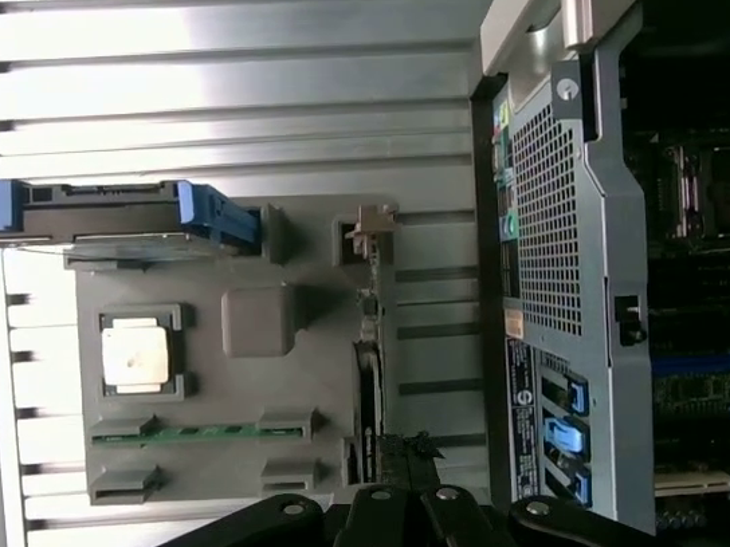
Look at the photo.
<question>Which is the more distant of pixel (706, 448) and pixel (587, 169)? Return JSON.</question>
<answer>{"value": "pixel (706, 448)"}</answer>
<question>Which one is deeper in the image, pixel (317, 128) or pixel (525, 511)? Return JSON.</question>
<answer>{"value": "pixel (317, 128)"}</answer>
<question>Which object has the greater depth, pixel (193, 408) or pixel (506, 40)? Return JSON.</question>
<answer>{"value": "pixel (193, 408)"}</answer>
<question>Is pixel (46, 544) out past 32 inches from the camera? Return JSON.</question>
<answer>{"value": false}</answer>
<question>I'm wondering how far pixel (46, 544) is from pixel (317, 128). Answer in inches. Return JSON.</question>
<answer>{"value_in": 13.9}</answer>
